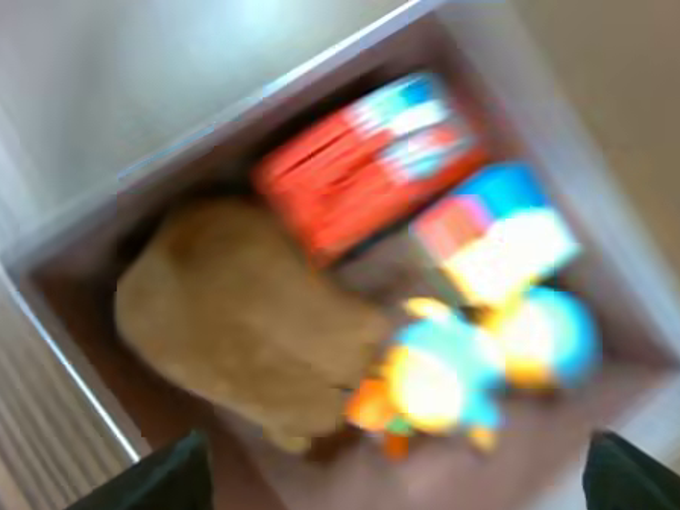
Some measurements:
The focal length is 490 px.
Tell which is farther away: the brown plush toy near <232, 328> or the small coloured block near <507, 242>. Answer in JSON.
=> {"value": "small coloured block"}
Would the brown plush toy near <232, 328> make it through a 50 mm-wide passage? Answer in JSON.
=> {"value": false}
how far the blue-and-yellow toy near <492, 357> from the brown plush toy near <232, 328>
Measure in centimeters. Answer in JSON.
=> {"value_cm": 11.6}
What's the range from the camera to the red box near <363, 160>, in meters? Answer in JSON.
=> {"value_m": 0.190}
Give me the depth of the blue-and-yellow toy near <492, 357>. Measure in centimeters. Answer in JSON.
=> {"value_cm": 22.7}
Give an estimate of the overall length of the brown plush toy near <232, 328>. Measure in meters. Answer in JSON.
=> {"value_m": 0.087}
